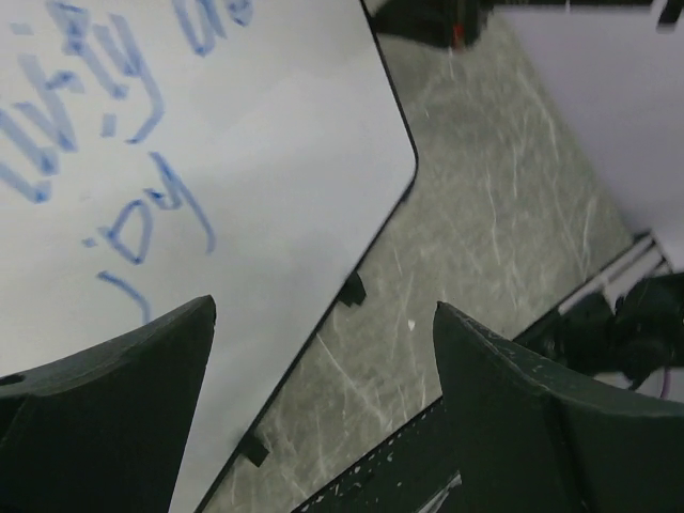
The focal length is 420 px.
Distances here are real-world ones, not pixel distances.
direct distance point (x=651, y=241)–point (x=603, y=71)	26.4 centimetres
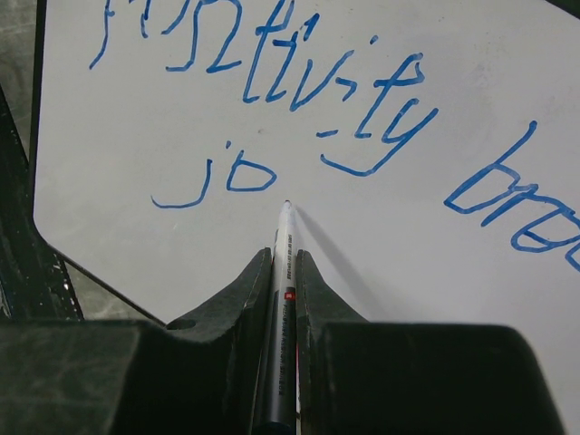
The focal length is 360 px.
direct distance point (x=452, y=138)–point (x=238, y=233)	13.0 centimetres
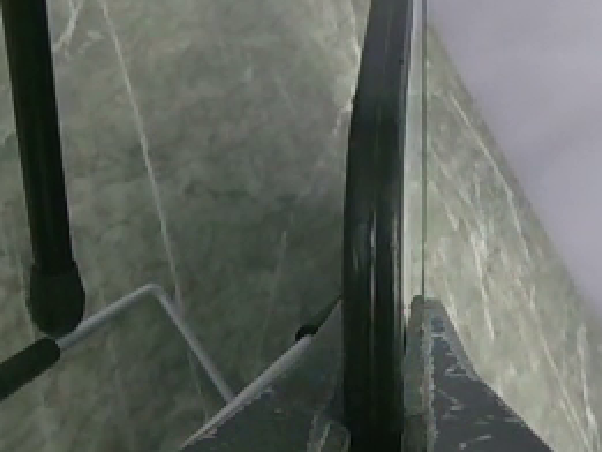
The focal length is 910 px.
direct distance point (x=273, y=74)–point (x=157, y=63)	9.4 centimetres
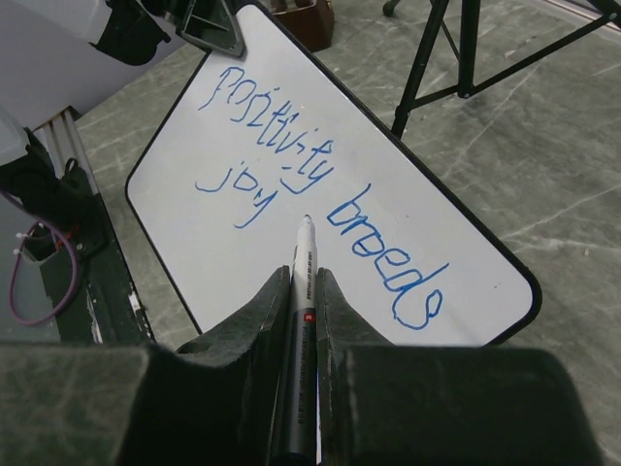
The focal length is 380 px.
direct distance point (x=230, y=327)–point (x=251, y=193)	29.2 centimetres
